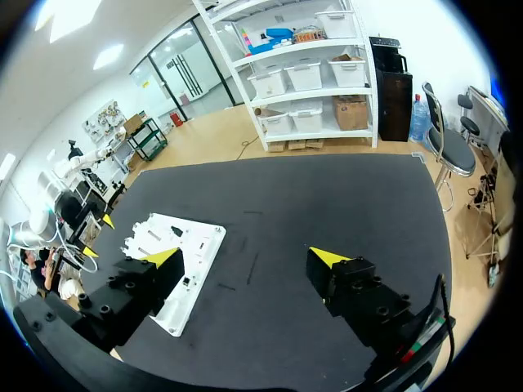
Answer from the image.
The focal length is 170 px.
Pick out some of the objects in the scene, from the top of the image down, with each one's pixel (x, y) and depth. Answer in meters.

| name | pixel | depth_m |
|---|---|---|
| white storage bin | [304, 73] | 1.050 |
| white storage bin | [350, 73] | 0.889 |
| white storage bin | [268, 82] | 1.202 |
| white metal shelf | [329, 88] | 1.061 |
| cardboard box | [350, 112] | 1.134 |
| white storage bin | [306, 115] | 1.306 |
| cardboard box | [135, 122] | 2.535 |
| white storage bin | [277, 124] | 1.491 |
| white metal shelf | [330, 129] | 1.341 |
| cardboard box | [312, 143] | 1.483 |
| cardboard box | [299, 144] | 1.542 |
| cardboard box | [279, 146] | 1.646 |
| white plastic panel | [199, 242] | 0.352 |

